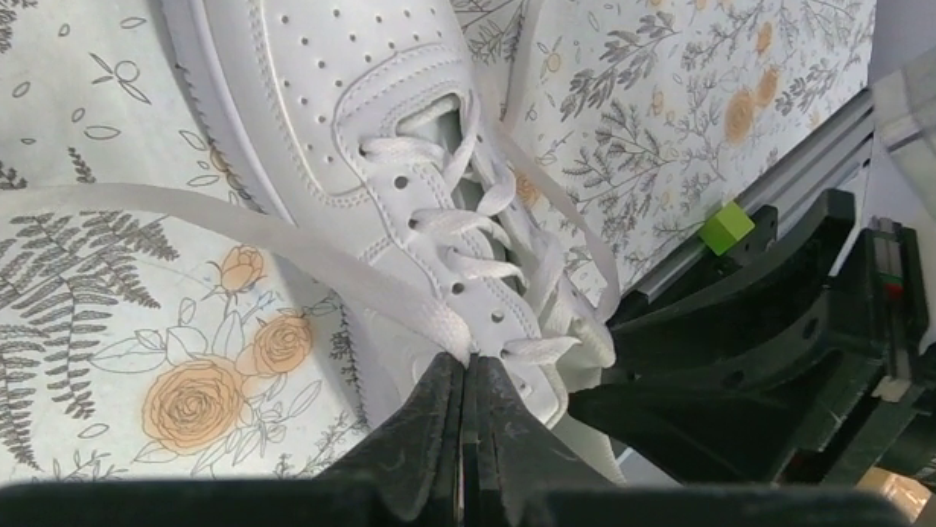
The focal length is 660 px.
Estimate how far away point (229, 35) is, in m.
0.184
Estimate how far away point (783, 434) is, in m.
0.215
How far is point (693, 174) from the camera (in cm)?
45.5
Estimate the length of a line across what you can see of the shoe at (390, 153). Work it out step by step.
Actual size: about 7.5 cm
Endpoints: (267, 212), (480, 111)
Apparent size = sqrt((480 - 267)^2 + (212 - 111)^2) = 236 px
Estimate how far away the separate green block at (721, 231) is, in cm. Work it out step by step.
Actual size: about 3.6 cm
Endpoints: (706, 245), (744, 212)
Apparent size = sqrt((744 - 706)^2 + (245 - 212)^2) = 50 px
Depth = focal length * actual size / apparent size = 660 * 3.6 / 50 = 47.5 cm
